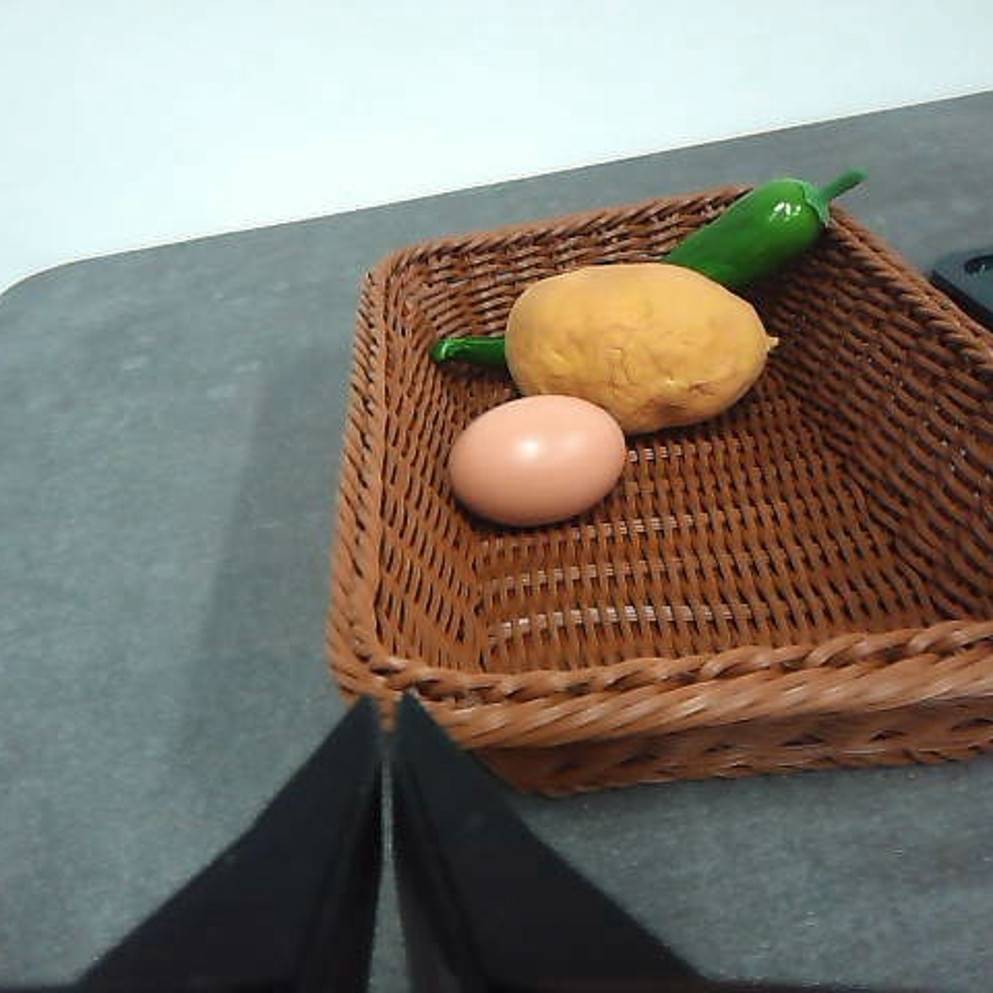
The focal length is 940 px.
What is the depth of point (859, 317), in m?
0.331
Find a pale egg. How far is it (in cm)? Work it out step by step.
Pixel: (538, 458)
Edge pixels: (449, 461), (625, 461)
Apparent size = 625 - 449 = 176 px
Actual size ≈ 5.8 cm
Distance from the camera = focal length × actual size / apparent size = 940 × 5.8 / 176 = 31.0 cm
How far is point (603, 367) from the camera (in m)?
0.327
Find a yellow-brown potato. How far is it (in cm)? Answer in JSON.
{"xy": [640, 344], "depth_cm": 32.1}
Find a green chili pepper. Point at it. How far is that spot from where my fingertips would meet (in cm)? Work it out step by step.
Where the fingertips would meet: pixel (395, 723), depth ≈ 12.3 cm
Green chili pepper: pixel (764, 230), depth ≈ 36.1 cm
Forward = object depth - fingertip depth = 36.1 - 12.3 = 23.8 cm
Right of the fingertips ≈ 14.3 cm
Down from the fingertips ≈ -13.2 cm
Total distance = √(forward² + right² + down²) = √(23.8² + 14.3² + (-13.2)²) = 30.7 cm
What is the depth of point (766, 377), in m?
0.376
